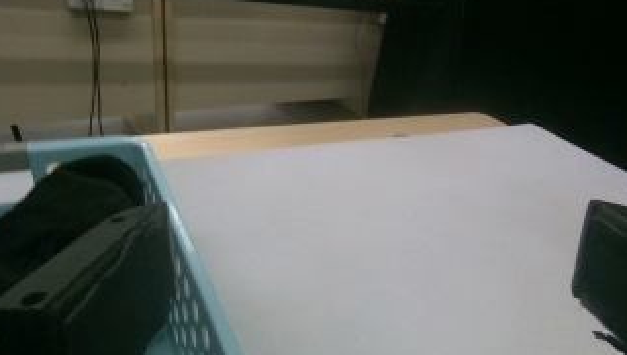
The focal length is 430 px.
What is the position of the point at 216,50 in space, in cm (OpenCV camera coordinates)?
(-34.0, -44.7, 152.5)

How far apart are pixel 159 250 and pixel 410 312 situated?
245 mm

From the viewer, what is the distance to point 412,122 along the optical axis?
672 millimetres

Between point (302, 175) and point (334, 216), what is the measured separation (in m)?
0.073

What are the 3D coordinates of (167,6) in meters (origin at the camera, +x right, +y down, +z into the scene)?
(-0.458, -0.536, 1.371)

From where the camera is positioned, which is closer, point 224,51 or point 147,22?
point 147,22

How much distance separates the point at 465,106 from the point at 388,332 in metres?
1.341

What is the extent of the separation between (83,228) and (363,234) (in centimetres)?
22.6

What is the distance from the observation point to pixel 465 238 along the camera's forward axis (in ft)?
1.259

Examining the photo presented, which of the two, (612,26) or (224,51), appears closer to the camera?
(612,26)

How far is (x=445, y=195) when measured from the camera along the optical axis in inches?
17.51

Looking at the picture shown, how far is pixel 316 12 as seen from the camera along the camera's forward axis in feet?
5.404

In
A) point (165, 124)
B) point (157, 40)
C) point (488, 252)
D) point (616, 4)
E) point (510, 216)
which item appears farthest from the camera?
point (165, 124)

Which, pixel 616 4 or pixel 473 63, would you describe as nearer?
pixel 616 4

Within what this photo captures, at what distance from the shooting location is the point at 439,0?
1.425m

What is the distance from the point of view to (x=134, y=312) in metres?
0.074

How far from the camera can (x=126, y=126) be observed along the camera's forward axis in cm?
170.4

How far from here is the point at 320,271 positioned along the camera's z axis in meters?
0.318

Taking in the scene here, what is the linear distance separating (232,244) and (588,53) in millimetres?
1083

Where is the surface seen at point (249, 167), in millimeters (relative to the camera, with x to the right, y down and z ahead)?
(-64, -10, 435)

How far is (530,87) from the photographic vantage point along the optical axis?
1.205 m

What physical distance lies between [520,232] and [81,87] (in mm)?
1347

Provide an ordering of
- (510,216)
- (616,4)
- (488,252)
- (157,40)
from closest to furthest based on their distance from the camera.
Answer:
(488,252)
(510,216)
(616,4)
(157,40)
